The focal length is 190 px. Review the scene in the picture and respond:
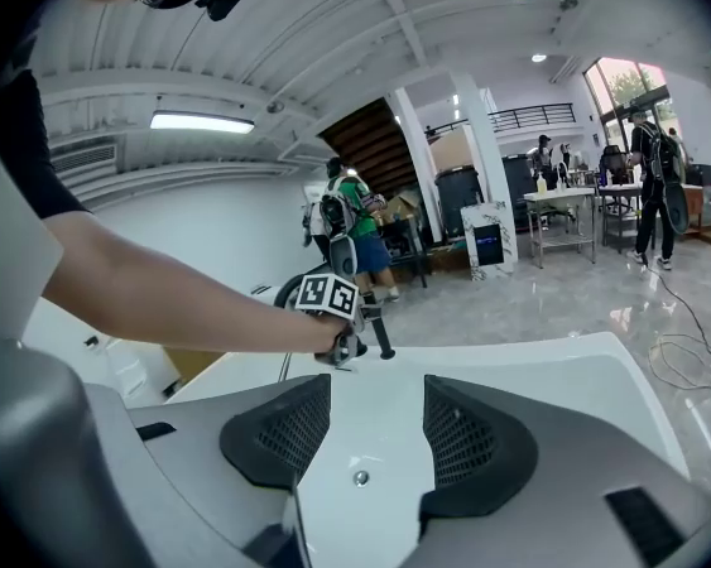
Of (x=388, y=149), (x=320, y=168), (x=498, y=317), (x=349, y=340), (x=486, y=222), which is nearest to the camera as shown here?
(x=349, y=340)

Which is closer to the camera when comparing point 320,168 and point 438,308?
point 438,308

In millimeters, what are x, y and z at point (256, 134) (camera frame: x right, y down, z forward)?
(-1525, -2238, 2307)

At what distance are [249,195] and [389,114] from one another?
9.307 feet

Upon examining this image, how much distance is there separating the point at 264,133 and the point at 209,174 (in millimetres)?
1076

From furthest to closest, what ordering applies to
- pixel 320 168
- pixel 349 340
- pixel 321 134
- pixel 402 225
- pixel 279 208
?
1. pixel 320 168
2. pixel 279 208
3. pixel 321 134
4. pixel 402 225
5. pixel 349 340

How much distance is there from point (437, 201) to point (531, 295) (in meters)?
1.909

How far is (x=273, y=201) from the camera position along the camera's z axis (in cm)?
363.3

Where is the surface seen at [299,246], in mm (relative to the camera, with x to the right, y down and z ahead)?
(-1230, -819, 4128)

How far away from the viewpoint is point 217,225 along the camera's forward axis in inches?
106.38

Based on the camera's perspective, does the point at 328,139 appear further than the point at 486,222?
Yes

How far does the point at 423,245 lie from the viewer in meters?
2.611

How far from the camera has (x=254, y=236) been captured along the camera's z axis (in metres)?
3.250

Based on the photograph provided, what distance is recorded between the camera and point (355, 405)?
415 millimetres

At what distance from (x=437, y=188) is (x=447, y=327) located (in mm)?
2059

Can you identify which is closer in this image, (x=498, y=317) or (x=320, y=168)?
(x=498, y=317)

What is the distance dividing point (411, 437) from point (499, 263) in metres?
2.101

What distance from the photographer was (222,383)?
2.152 feet

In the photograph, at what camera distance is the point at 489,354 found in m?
0.388

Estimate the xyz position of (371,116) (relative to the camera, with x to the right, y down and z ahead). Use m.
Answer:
(0.219, -2.802, 2.588)

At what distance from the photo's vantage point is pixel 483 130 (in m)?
1.564

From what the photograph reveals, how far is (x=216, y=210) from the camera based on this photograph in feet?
8.817

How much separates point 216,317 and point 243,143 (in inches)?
142.63
